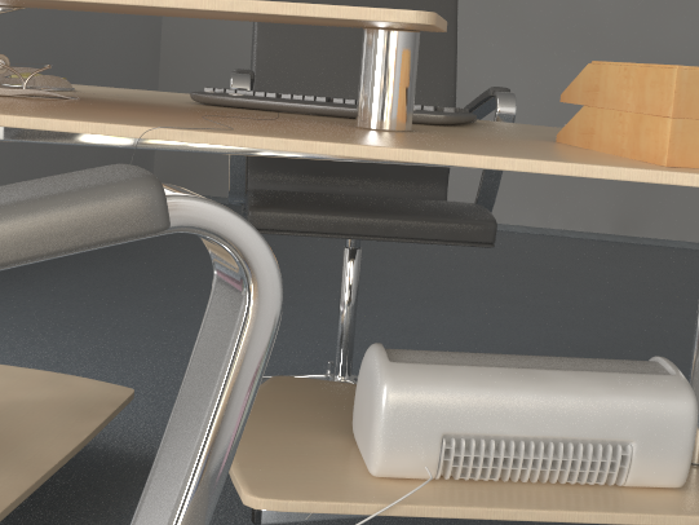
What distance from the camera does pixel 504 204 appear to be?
588 centimetres

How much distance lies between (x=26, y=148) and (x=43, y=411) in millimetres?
2463

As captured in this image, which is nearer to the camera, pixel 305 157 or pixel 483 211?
pixel 305 157

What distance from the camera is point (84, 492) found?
2118 mm

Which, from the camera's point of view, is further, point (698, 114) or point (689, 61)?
point (689, 61)

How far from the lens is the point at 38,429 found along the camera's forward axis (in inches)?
79.5

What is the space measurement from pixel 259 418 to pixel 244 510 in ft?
1.39

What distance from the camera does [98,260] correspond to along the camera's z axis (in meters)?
4.26

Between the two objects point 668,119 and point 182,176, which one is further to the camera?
point 182,176

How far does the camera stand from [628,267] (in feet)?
16.7

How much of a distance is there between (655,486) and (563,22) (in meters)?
4.41

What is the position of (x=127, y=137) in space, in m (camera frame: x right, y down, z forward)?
(-0.29, -0.16, 1.47)

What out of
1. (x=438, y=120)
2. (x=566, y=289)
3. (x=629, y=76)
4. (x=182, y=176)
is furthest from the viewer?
(x=182, y=176)

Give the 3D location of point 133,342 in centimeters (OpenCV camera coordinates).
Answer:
(-60, 22, 317)

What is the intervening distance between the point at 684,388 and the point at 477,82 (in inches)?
172

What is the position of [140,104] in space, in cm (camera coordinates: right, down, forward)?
(-33, -25, 180)

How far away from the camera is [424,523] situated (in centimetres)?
213

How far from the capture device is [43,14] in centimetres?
438

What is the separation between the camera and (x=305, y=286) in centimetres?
411

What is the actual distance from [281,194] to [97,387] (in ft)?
1.75

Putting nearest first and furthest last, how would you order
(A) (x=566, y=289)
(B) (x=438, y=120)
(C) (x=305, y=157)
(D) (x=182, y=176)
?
(C) (x=305, y=157) < (B) (x=438, y=120) < (A) (x=566, y=289) < (D) (x=182, y=176)

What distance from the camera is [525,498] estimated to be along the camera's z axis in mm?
1522

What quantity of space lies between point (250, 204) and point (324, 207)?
0.14 meters
